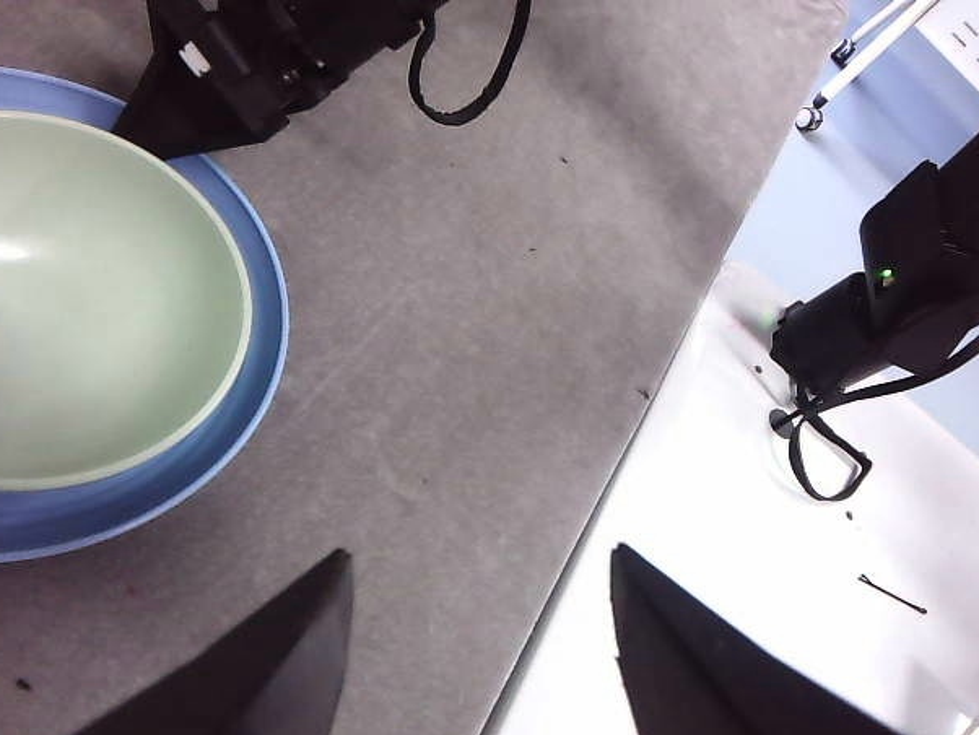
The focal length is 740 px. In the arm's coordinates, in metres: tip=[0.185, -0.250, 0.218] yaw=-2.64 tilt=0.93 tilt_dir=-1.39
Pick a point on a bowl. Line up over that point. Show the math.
Bowl: pixel (101, 288)
Going straight down, the gripper lands at: (285, 702)
Error right in the picture ≈ -0.098 m
Error up in the picture ≈ 0.153 m
Picture right, in the arm's axes = (cos(yaw), sin(yaw)) = (cos(-2.64), sin(-2.64)) = (-0.877, -0.481)
Picture up, in the arm's axes = (-sin(yaw), cos(yaw)) = (0.481, -0.877)
Move = error right × picture right + error up × picture up = -0.098 × (-0.877, -0.481) + 0.153 × (0.481, -0.877) = (0.160, -0.087) m
Goal = tip + move = (0.185, -0.250) + (0.160, -0.087) = (0.345, -0.337) m
Distance to move = √(0.160² + (-0.087)²) = 0.182 m
Lined up already (within 0.02 m)? 0.182 ≥ 0.02, so no
